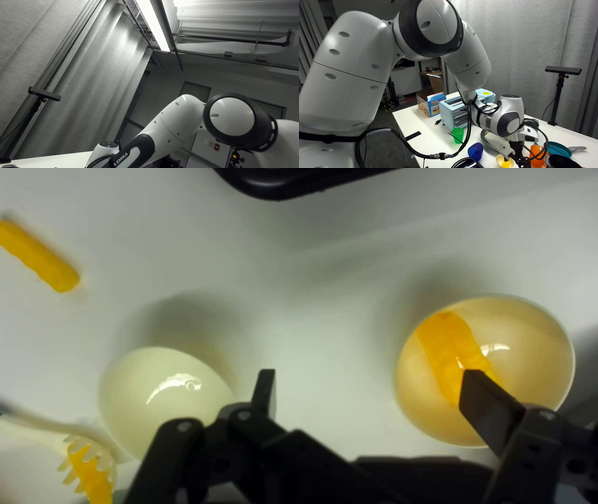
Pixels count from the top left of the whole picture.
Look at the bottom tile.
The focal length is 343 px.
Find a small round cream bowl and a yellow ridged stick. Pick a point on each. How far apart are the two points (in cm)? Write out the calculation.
Small round cream bowl: pixel (528, 355), depth ~ 17.8 cm
Yellow ridged stick: pixel (39, 257), depth ~ 19.7 cm
Offset in the image plane ~ 27.3 cm
Depth offset = 19.7 - 17.8 = 1.9 cm
Distance = sqrt(offset in the image plane**2 + depth offset**2) = sqrt(27.3**2 + 1.9**2) = 27.4 cm
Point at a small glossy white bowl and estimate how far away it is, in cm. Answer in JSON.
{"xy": [158, 387], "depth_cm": 22.3}
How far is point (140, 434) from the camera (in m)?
0.214
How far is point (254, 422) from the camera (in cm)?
11.2
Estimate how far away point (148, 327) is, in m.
0.215
